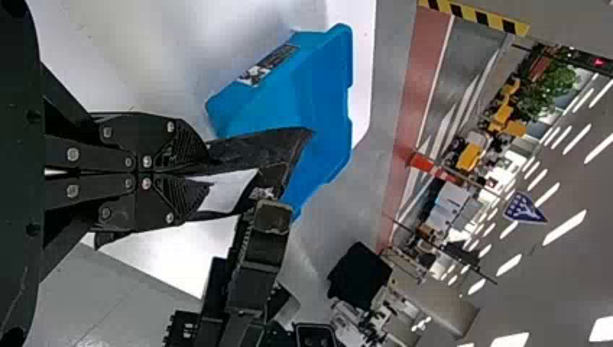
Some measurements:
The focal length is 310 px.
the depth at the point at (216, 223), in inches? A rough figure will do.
21 in
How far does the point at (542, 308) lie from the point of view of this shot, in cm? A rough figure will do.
415 cm
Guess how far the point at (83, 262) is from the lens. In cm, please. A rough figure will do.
130 cm
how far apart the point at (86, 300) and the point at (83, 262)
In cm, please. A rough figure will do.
23 cm
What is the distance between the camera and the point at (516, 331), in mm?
4392 mm
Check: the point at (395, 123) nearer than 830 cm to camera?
Yes
